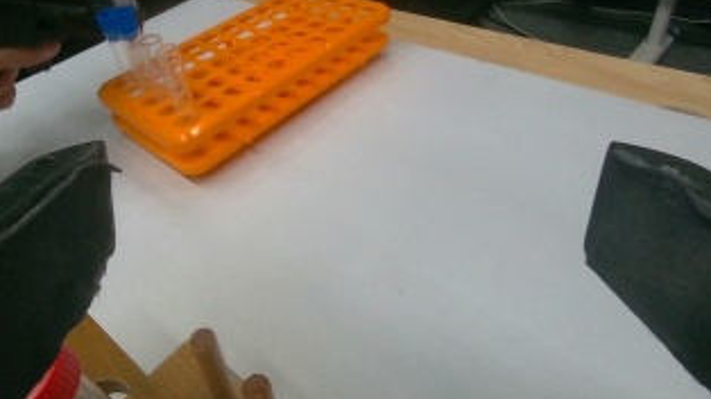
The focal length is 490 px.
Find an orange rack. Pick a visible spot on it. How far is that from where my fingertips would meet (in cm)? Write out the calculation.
Where the fingertips would meet: at (336, 161), depth ≈ 11.2 cm
Orange rack: at (268, 60), depth ≈ 39.8 cm
Ahead = object depth − fingertip depth = 39.8 − 11.2 = 28.6 cm
Right of the fingertips ≈ -3.3 cm
Down from the fingertips ≈ -6.5 cm
Total distance = √(ahead² + right² + down²) = √(28.6² + (-3.3)² + (-6.5)²) = 29.5 cm
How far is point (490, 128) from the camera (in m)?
0.36
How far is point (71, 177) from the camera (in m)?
0.07
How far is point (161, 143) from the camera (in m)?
0.34
